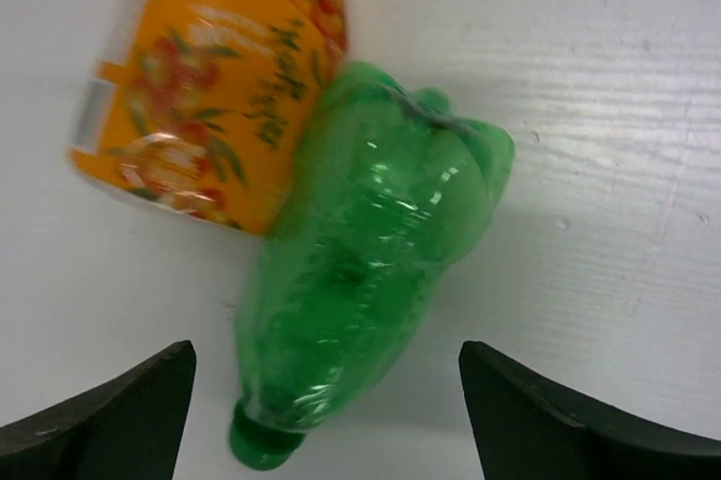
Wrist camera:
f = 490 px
The orange bottle at 214,88 would linger in the frame longest under a pan in which direction, left or right?
Options: right | left
left
From the camera's view, is it untrue that the green bottle at 362,262 is not to the left of the orange bottle at 214,88?
Options: yes | no
no
